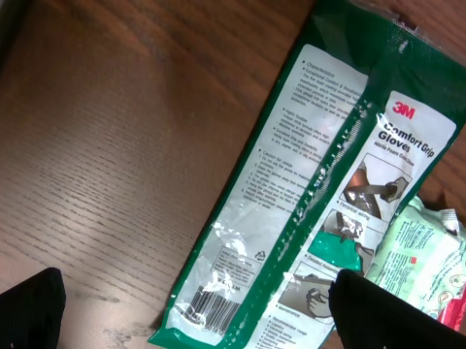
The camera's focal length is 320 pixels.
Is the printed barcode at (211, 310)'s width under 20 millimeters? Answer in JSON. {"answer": false}
